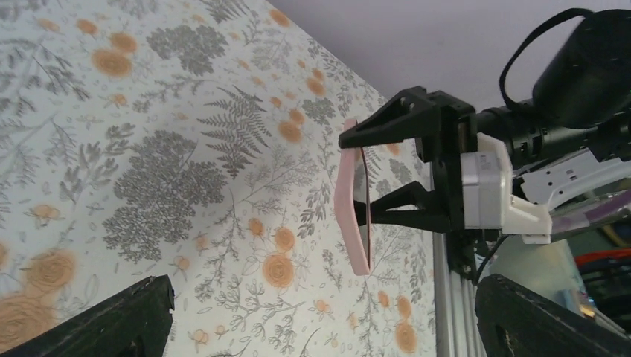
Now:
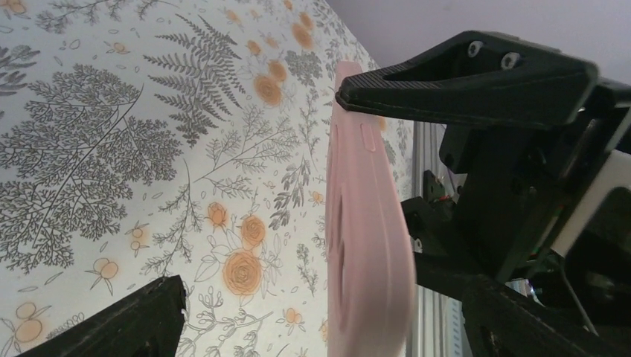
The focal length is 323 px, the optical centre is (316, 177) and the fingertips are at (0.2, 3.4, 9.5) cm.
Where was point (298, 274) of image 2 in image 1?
[325, 273]
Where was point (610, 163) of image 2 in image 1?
[479, 139]
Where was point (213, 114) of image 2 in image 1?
[248, 154]
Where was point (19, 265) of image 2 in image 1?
[131, 258]
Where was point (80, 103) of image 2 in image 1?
[159, 155]
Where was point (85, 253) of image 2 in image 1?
[168, 252]
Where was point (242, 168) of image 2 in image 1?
[272, 192]
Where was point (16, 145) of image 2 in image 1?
[125, 184]
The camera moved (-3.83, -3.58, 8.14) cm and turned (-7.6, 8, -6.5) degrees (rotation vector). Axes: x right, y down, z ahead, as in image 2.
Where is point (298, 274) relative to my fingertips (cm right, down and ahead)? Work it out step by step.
Same point in image 1: (325, 273)
Lens distortion: small
With the camera's turn undone = (325, 273) rotated by (7.6, -8, 6.5) degrees = (272, 226)
Parallax in y = 226 - 274 = -48 px
Pixels from centre = 226 - 177 = 49 px
Depth = (focal length * move down - pixels from centre * move ahead) / parallax = (323 * (-3.58) - 49 * 8.14) / (-48) = (-1156.34 - 398.86) / (-48) = -1555.2 / (-48) = 32.4 cm
Right of the camera = (x - centre x) * depth / focal length = (298 - 316) * 32.4 / 323 = -1.8 cm
Down from the camera = (y - centre y) * depth / focal length = (274 - 177) * 32.4 / 323 = 9.7 cm
Offset = (right, down, depth) - fingertips = (-1.8, 9.7, 32.4) - (0.2, 3.4, 9.5) = (-2.0, 6.3, 22.9) cm
Would the fingertips close on that exact spot? no
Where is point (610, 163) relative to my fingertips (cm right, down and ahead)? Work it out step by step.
Same point in image 1: (479, 139)
Lens distortion: small
With the camera's turn undone = (479, 139) rotated by (7.6, -8, 6.5) degrees = (434, 114)
Parallax in x = 434 - 610 = -176 px
Pixels from centre = 434 - 316 = 118 px
Depth = (focal length * move right - pixels from centre * move ahead) / parallax = (323 * (-3.83) - 118 * 8.14) / (-176) = (-1237.09 - 960.52) / (-176) = -2197.61 / (-176) = 12.5 cm
Right of the camera = (x - centre x) * depth / focal length = (610 - 316) * 12.5 / 323 = 11.4 cm
Down from the camera = (y - centre y) * depth / focal length = (163 - 177) * 12.5 / 323 = -0.5 cm
Offset = (right, down, depth) - fingertips = (11.4, -0.5, 12.5) - (0.2, 3.4, 9.5) = (11.2, -3.9, 3.0) cm
Would the fingertips close on that exact spot? no
